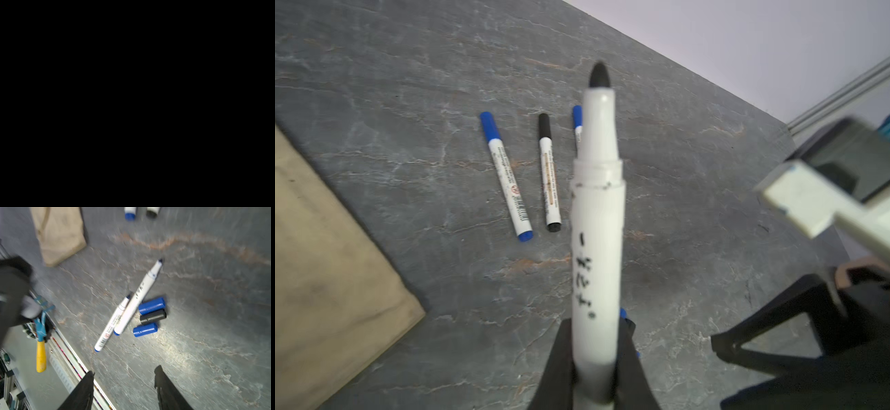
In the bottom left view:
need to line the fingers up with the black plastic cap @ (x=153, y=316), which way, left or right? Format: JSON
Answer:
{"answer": "right"}
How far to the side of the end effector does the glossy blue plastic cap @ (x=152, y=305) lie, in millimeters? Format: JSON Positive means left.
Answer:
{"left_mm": -37}
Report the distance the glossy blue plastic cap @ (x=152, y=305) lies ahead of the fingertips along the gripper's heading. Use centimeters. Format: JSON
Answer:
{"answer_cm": 8.0}
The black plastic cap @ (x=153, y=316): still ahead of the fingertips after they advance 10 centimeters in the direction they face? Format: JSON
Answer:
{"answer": false}
